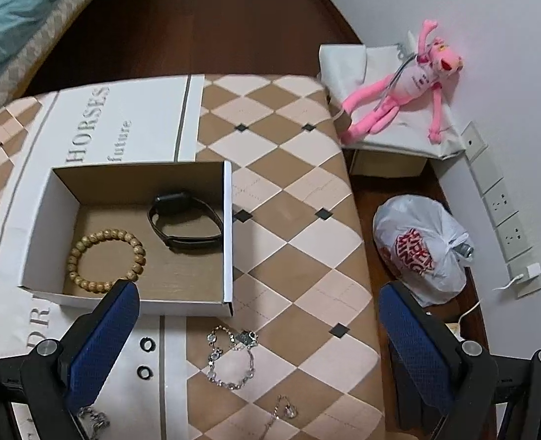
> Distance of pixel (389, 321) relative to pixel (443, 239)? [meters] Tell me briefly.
About 0.626 m, straight-line.
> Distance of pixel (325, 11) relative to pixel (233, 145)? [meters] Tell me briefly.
About 1.584 m, straight-line.
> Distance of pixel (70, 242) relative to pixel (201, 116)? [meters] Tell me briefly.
About 0.221 m, straight-line.
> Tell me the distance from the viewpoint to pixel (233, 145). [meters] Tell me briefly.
Looks like 0.347 m.
